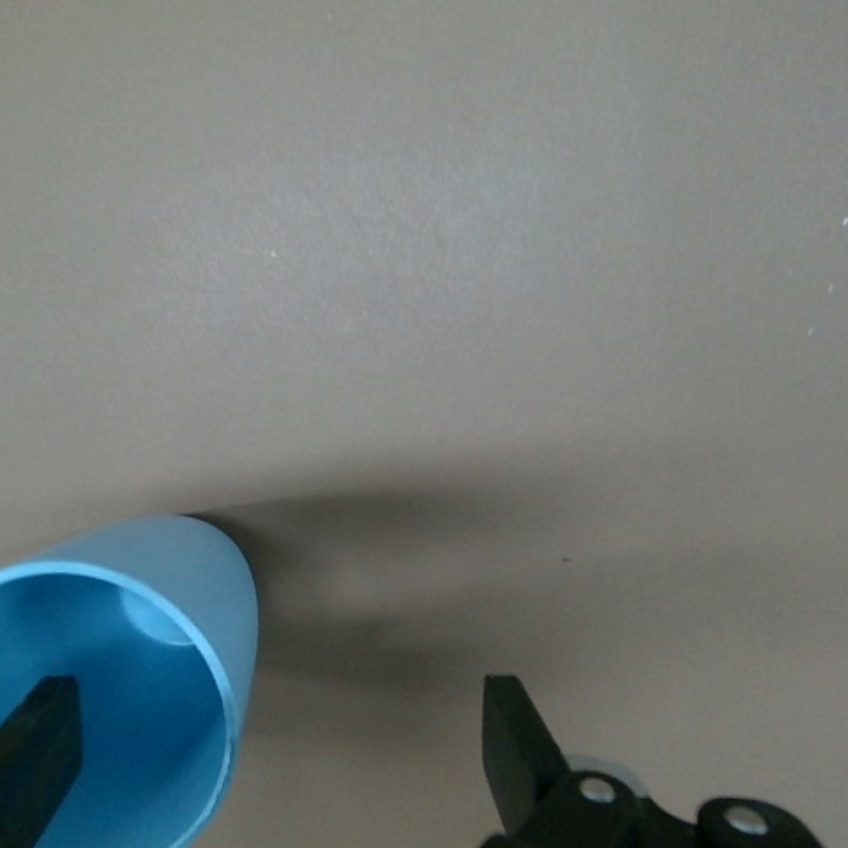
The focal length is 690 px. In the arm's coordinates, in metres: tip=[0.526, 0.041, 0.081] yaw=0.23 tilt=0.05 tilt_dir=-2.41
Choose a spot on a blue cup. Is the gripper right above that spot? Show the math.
Blue cup: pixel (174, 688)
Spot straight below the gripper: (310, 576)
Error right in the picture ≈ -0.043 m
Error up in the picture ≈ -0.027 m
Picture right, in the arm's axes = (cos(yaw), sin(yaw)) = (cos(0.23), sin(0.23)) = (0.974, 0.228)
Picture up, in the arm's axes = (-sin(yaw), cos(yaw)) = (-0.228, 0.974)
Move = error right * picture right + error up * picture up = -0.043 * (0.974, 0.228) + (-0.027) * (-0.228, 0.974) = (-0.036, -0.036) m
Goal = tip + move = (0.526, 0.041) + (-0.036, -0.036) = (0.490, 0.005) m
Distance to move = sqrt((-0.036)^2 + (-0.036)^2) = 0.051 m
Lined up (within 0.02 m)? 0.051 >= 0.02, so no
